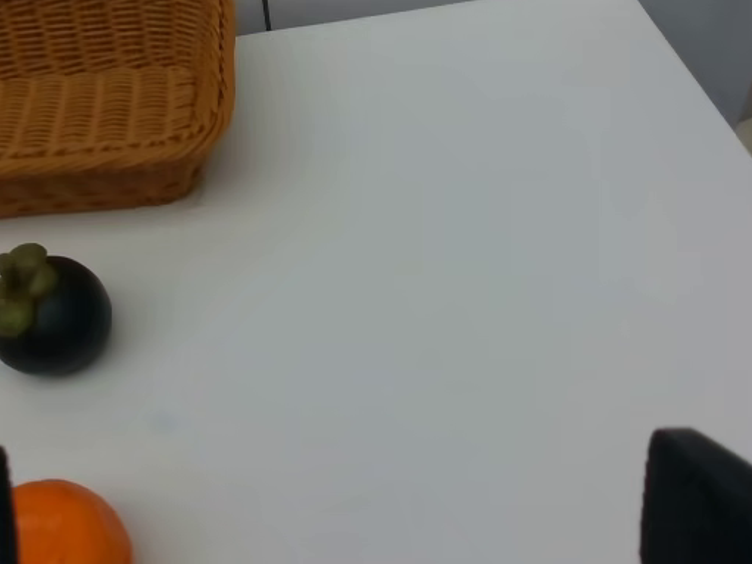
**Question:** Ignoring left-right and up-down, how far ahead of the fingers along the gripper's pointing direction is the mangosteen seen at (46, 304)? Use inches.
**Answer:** 11.9 in along the approach axis.

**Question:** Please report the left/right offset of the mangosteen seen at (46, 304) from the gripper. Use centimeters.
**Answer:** Just about 12.9 cm to the left.

